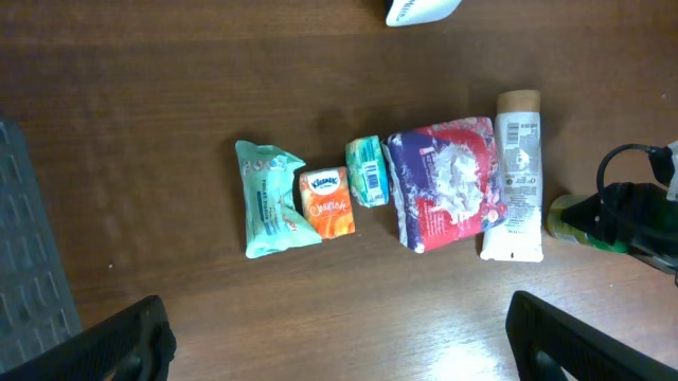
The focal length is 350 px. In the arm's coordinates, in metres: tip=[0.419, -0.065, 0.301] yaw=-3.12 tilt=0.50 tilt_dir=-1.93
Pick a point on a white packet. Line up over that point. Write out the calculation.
White packet: at (512, 242)
Spot straight below the gripper: (287, 224)
Gap right in the picture ≈ 0.281 m
Gap up in the picture ≈ -0.029 m
Picture right, in the arm's axes = (cos(yaw), sin(yaw)) = (cos(-3.12), sin(-3.12)) = (-1.000, -0.022)
Picture up, in the arm's axes = (-sin(yaw), cos(yaw)) = (0.022, -1.000)
Move = gap right × picture right + gap up × picture up = 0.281 × (-1.000, -0.022) + (-0.029) × (0.022, -1.000) = (-0.282, 0.023) m
Target = tip + move = (0.419, -0.065) + (-0.282, 0.023) = (0.137, -0.042) m
Length of the move = √((-0.282)² + 0.023²) = 0.283 m
Lined up already (within 0.02 m)? 0.283 ≥ 0.02, so no
